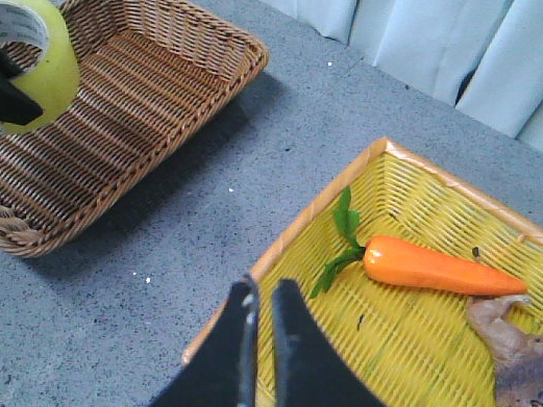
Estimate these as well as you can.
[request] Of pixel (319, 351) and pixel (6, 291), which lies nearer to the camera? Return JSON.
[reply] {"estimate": "pixel (319, 351)"}
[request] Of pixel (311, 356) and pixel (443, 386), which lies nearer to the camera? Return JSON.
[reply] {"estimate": "pixel (311, 356)"}
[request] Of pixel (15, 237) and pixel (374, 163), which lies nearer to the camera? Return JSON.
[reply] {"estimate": "pixel (15, 237)"}
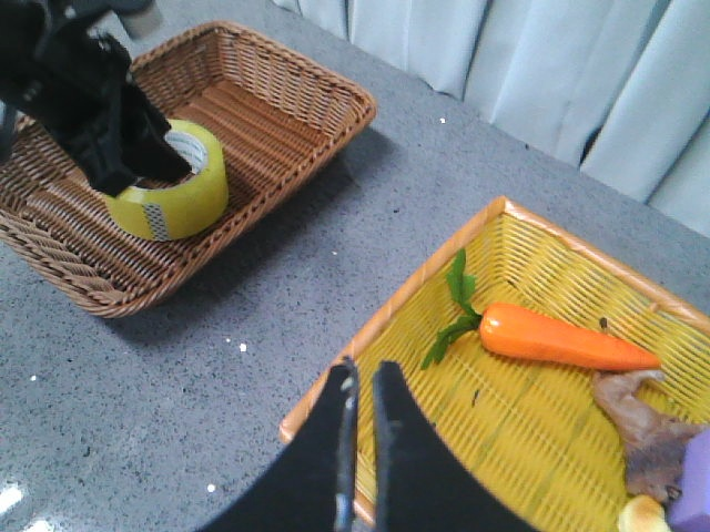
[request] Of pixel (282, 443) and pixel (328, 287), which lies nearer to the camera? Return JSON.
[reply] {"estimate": "pixel (282, 443)"}
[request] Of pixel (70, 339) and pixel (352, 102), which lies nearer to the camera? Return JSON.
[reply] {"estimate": "pixel (70, 339)"}
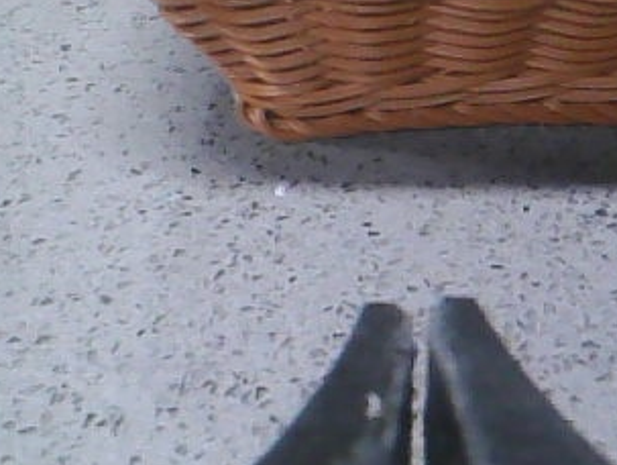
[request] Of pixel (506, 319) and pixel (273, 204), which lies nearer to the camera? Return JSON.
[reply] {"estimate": "pixel (506, 319)"}
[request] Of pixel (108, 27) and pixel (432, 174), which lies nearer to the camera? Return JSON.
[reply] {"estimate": "pixel (432, 174)"}
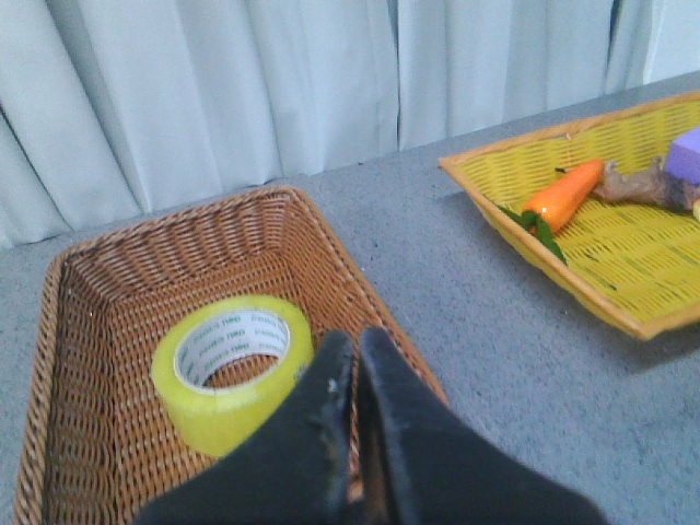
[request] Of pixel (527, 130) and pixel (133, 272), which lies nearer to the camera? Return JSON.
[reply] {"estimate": "pixel (133, 272)"}
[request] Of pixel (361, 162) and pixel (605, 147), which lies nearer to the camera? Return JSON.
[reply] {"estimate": "pixel (605, 147)"}
